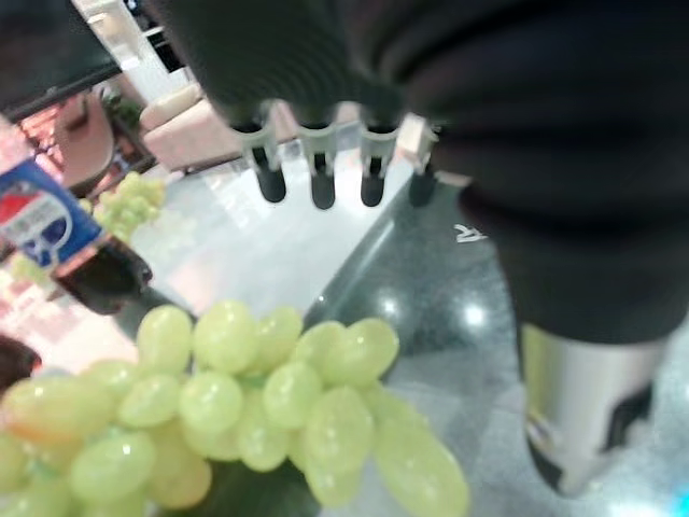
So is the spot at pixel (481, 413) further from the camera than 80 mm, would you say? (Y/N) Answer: Y.
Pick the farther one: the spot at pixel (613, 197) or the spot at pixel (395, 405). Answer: The spot at pixel (395, 405) is the more distant one.
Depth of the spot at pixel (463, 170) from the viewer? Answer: I'd say 62 mm.
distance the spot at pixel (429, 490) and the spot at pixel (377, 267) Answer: It's about 131 mm.
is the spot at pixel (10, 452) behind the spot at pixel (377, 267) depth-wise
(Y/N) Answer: N.
